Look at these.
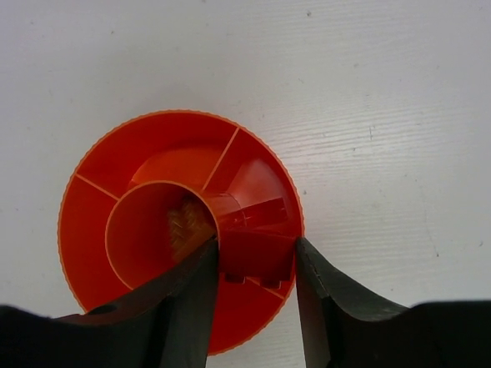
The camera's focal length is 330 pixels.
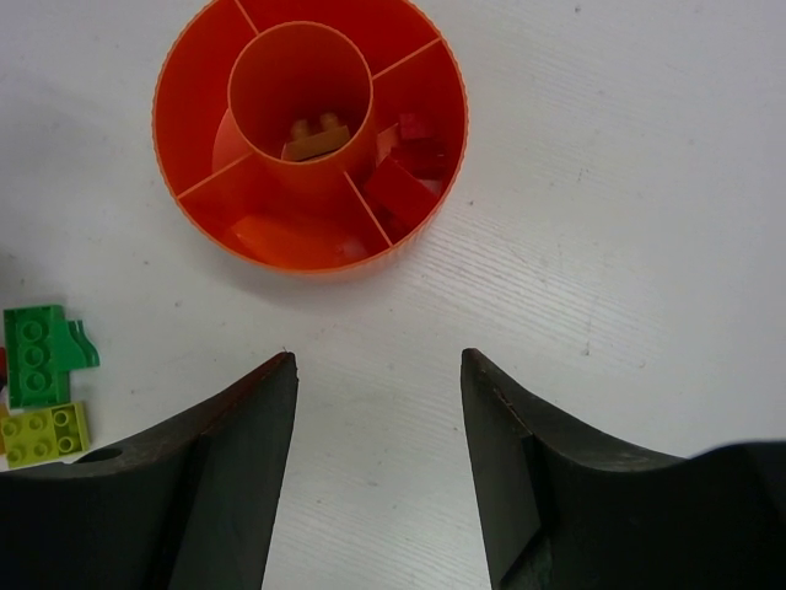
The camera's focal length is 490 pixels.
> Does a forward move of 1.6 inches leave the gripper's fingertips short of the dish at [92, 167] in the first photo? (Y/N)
Y
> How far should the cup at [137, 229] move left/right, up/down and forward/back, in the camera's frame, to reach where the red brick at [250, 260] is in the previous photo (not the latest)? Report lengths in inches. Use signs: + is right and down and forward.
(2.7, 0.4, -2.0)
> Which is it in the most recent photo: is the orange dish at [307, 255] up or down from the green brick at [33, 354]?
up
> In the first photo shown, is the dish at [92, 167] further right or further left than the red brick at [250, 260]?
left
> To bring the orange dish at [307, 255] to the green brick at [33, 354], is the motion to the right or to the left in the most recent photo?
left
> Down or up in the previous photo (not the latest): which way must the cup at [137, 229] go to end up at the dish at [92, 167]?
up
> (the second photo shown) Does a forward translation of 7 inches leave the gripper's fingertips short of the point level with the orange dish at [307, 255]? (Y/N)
N
